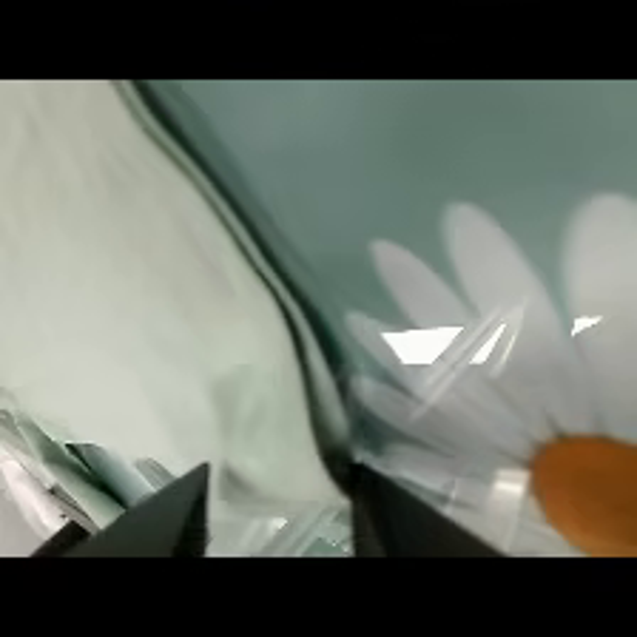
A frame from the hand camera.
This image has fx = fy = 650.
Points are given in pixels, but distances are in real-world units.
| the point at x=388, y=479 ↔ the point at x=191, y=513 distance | 56 millimetres |
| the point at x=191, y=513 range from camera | 160 millimetres |
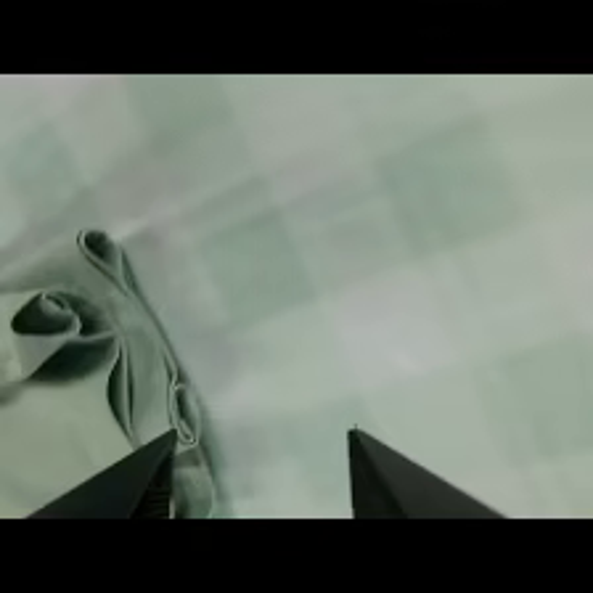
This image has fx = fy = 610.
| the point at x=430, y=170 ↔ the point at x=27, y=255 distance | 190 millimetres |
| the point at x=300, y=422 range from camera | 250 millimetres |
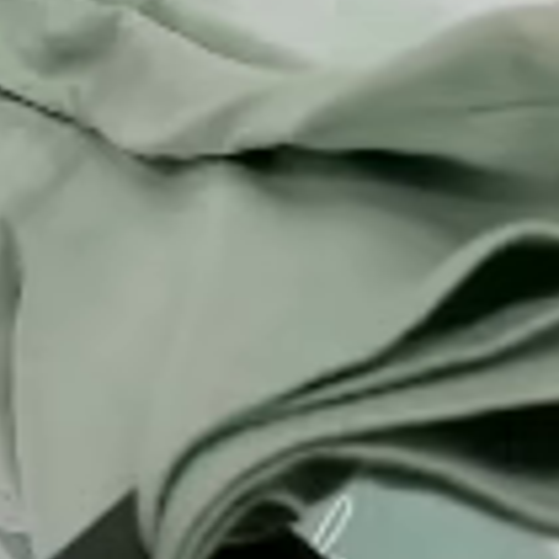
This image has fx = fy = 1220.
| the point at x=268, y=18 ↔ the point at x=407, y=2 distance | 52 millimetres |
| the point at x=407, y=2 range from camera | 449 millimetres |
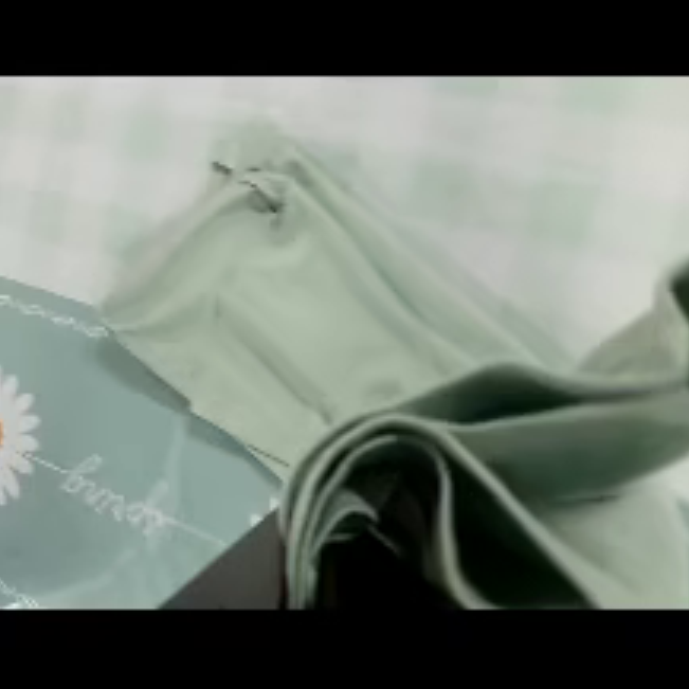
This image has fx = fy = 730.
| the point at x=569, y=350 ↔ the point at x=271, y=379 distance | 198 millimetres |
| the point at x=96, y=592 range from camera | 556 millimetres |
